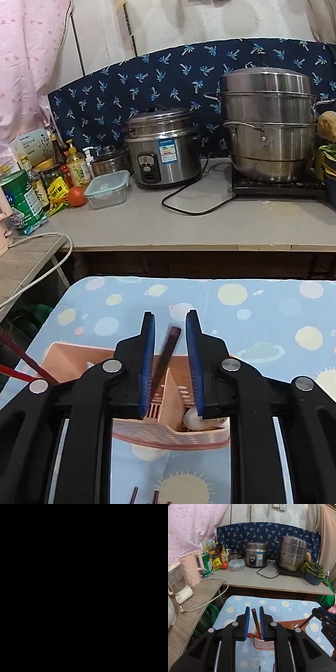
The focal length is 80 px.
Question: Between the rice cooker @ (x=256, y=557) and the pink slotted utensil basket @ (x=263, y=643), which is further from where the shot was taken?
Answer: rice cooker

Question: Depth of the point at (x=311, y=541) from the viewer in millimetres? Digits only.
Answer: 688

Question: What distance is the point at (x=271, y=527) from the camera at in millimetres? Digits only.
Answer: 729

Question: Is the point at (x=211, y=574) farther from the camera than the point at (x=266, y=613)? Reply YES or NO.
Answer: YES

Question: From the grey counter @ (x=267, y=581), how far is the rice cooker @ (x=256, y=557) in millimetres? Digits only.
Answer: 275

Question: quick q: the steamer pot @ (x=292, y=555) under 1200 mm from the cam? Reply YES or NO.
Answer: YES

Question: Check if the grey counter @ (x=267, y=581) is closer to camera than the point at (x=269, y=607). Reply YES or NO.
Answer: NO

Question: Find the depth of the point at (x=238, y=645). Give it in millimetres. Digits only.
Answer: 271

